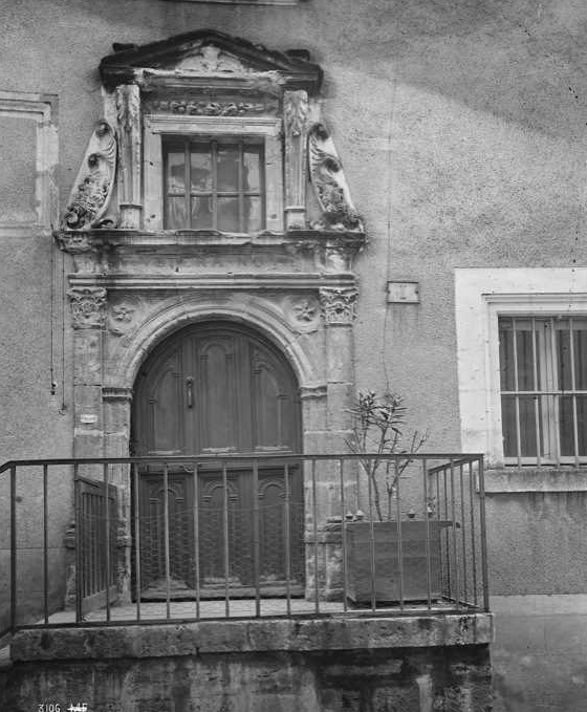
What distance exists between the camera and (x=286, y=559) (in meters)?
5.66

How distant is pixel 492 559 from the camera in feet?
24.1

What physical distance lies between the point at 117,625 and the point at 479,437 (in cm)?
317

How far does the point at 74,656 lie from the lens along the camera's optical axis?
17.8 ft

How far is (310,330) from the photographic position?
24.8ft

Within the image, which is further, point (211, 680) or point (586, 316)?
point (586, 316)

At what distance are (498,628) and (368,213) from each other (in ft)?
10.3

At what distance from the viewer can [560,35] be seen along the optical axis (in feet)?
26.3

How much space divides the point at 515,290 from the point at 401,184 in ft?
3.83

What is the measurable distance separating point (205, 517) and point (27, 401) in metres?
1.51

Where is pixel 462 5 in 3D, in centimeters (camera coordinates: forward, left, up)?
(798, -131, 270)

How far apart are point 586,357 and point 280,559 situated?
9.15ft

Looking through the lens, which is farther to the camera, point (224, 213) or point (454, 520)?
point (224, 213)

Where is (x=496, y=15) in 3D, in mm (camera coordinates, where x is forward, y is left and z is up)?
(7984, -1565, 2628)

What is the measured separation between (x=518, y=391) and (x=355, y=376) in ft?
4.12

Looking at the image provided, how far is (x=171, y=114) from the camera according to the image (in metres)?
7.69

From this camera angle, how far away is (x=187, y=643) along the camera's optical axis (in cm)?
552

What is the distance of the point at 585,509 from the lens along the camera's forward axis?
24.6 feet

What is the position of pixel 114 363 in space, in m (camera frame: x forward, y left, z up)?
(7.38, 1.28, -0.05)

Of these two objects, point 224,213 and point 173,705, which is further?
point 224,213

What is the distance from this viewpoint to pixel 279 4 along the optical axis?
7.85m
